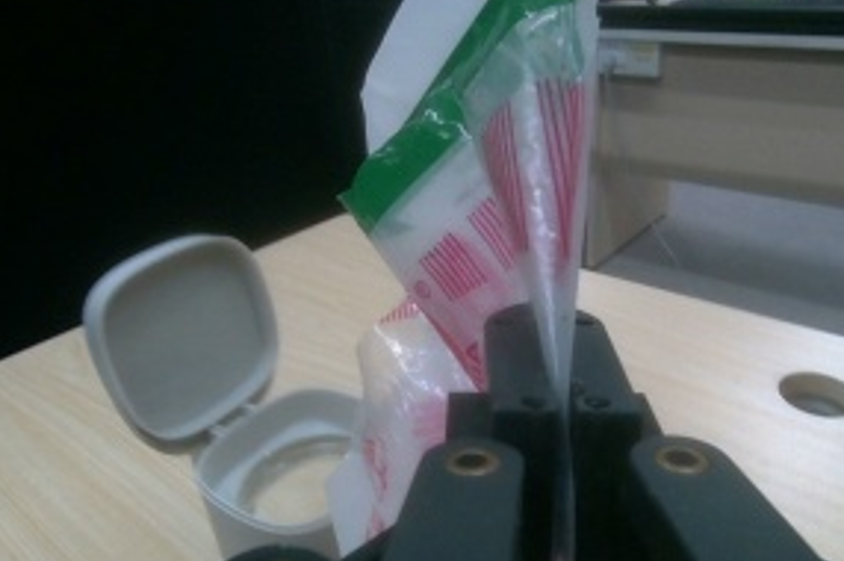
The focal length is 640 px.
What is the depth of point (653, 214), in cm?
227.4
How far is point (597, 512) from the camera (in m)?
0.080
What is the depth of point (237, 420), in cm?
26.9
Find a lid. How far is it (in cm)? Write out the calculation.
Pixel: (175, 311)
Endpoints: (101, 378), (267, 295)
Apparent size = √((267 − 101)² + (378 − 295)²) = 186 px
Physical size ≈ 7.6 cm
Distance = focal length × physical size ÷ apparent size = 640 × 7.6 ÷ 186 = 26.2 cm
